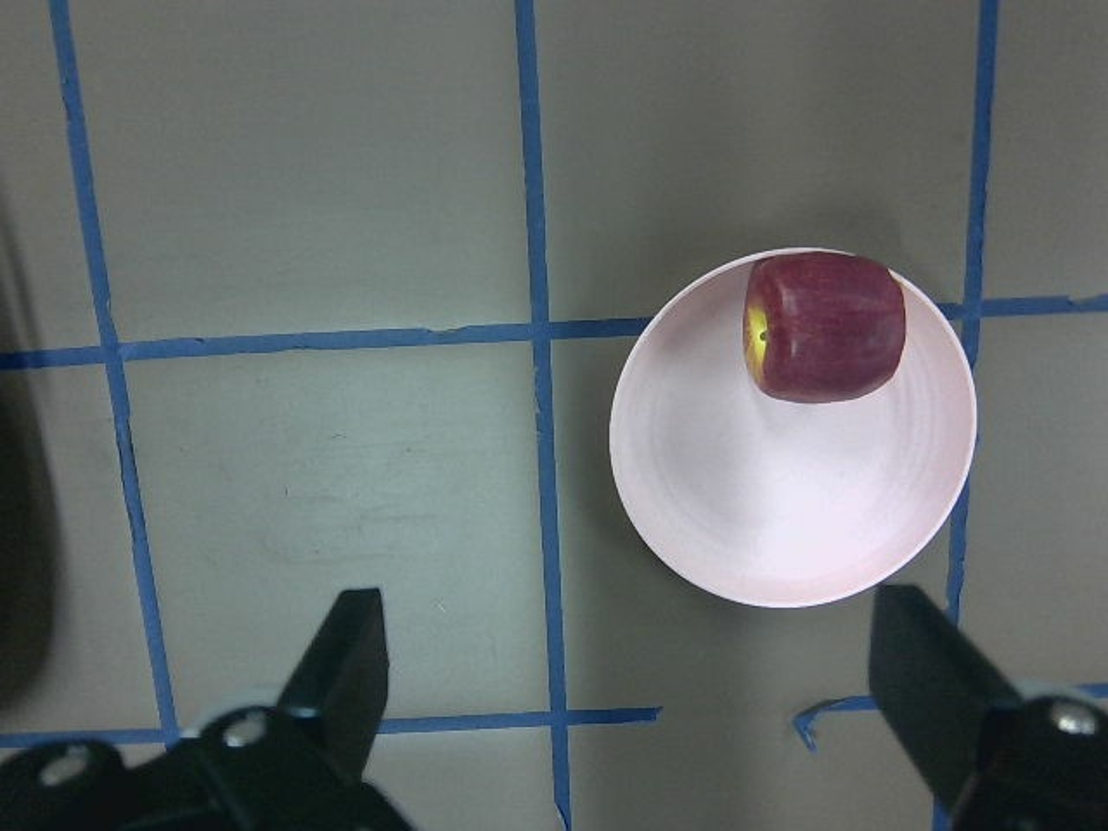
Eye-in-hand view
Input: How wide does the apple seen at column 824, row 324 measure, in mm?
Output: Roughly 78 mm.
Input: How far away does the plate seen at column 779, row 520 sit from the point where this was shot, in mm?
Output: 469 mm or so.
